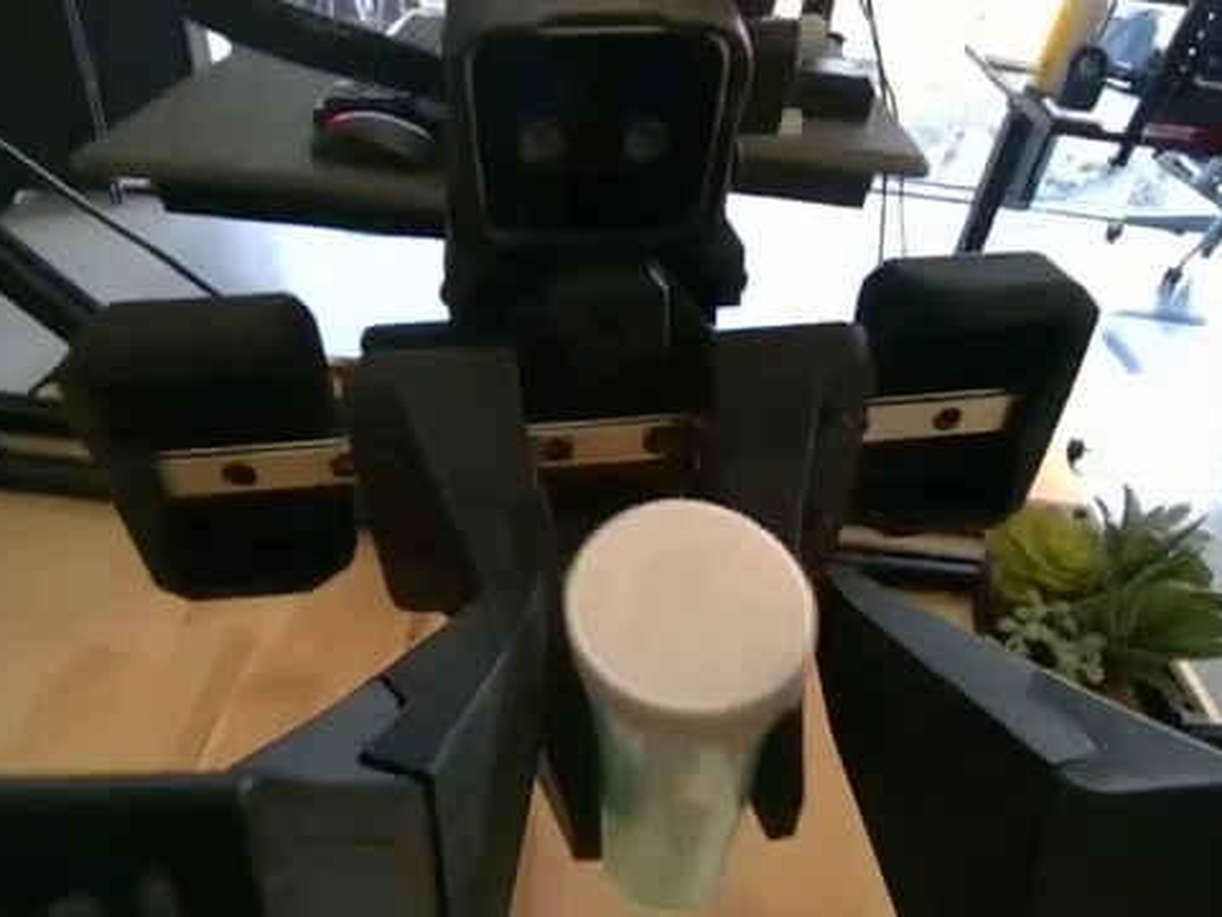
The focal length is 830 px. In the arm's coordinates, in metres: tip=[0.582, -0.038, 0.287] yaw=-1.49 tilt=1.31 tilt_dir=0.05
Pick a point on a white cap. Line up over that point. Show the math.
White cap: pixel (691, 607)
Where the gripper would land: below the picture
Error right in the picture ≈ -0.003 m
Error up in the picture ≈ -0.017 m (measured parallel to the ground, though from here the point appears above the landing spot)
Picture right, in the arm's axes = (cos(yaw), sin(yaw)) = (cos(-1.49), sin(-1.49)) = (0.081, -0.997)
Picture up, in the arm's axes = (-sin(yaw), cos(yaw)) = (0.997, 0.081)
Move = error right × picture right + error up × picture up = -0.003 × (0.081, -0.997) + (-0.017) × (0.997, 0.081) = (-0.017, 0.002) m
Target = tip + move = (0.582, -0.038) + (-0.017, 0.002) = (0.565, -0.036) m
Length of the move = √((-0.017)² + 0.002²) = 0.017 m
Lined up already (within 0.02 m)? 0.017 < 0.02, so yes
